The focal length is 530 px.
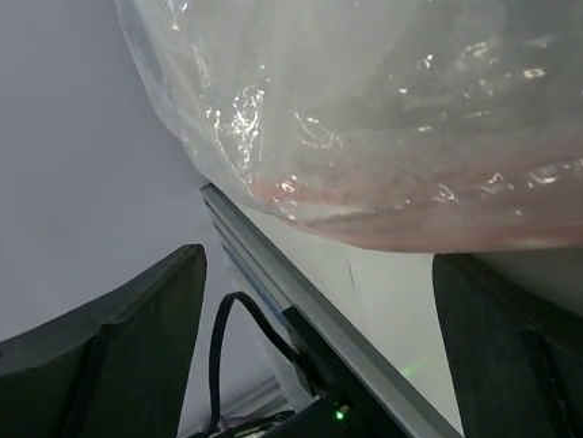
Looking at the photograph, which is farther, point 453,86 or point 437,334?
point 437,334

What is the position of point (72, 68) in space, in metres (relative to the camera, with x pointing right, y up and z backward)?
(-0.187, 0.129, -0.458)

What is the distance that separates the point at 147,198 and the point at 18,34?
182mm

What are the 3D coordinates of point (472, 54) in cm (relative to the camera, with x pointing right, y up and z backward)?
(3.4, 3.1, -9.6)

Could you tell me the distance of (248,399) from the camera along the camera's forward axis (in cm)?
69.6

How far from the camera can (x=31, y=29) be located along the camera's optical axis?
0.43 meters

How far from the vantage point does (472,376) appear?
0.11 m

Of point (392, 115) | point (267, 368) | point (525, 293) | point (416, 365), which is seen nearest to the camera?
point (525, 293)

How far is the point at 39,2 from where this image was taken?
428 mm

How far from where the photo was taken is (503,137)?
94mm

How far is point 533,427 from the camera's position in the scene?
0.08m

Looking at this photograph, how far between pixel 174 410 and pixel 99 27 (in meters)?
0.41

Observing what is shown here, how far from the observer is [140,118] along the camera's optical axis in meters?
0.50

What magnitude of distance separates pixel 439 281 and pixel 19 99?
0.43 meters

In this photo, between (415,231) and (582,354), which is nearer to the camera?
(582,354)

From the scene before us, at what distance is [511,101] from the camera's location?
91 millimetres

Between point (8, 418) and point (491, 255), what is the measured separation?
0.10 m

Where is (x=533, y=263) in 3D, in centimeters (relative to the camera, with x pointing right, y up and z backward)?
(5.2, -1.0, -11.2)

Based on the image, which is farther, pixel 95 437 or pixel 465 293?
pixel 465 293

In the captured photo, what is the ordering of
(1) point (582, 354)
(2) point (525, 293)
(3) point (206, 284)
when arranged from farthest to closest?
1. (3) point (206, 284)
2. (2) point (525, 293)
3. (1) point (582, 354)

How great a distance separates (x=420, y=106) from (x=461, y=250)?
3.2cm

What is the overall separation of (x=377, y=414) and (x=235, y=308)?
1.225 feet

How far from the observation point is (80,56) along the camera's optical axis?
0.46 meters
